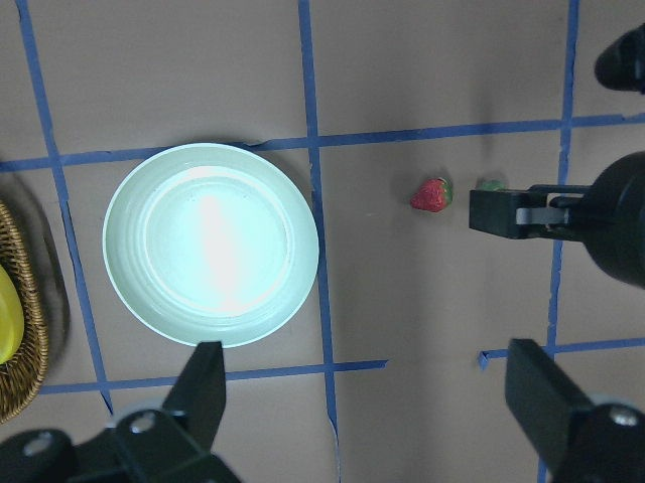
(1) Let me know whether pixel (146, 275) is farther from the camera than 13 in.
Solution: yes
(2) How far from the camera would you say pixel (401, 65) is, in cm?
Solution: 42 cm
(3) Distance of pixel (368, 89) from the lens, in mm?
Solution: 426 mm
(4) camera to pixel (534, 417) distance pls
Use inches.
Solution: 5 in
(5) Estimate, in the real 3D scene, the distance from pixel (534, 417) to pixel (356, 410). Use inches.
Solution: 16 in
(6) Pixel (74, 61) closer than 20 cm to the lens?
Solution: no
